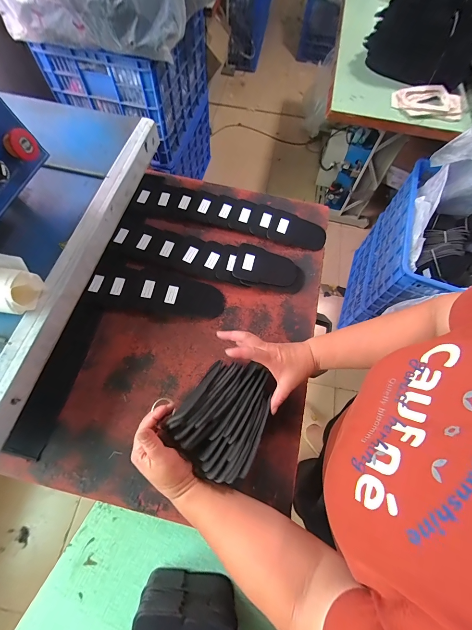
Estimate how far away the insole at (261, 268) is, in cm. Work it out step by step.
Edges: (235, 258), (298, 276)
Physical span: about 14.3 cm
Apparent span = sqrt((298 - 235)^2 + (276 - 258)^2) = 66 px
Focal length: about 280 px
Distance from the camera = focal length * physical span / apparent span = 280 * 14.3 / 66 = 60.7 cm
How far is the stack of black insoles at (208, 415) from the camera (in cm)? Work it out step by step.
Edges: (271, 375), (189, 464)
Physical span: about 18.6 cm
Apparent span = sqrt((271 - 189)^2 + (464 - 375)^2) = 121 px
Distance from the camera = focal length * physical span / apparent span = 280 * 18.6 / 121 = 43.0 cm
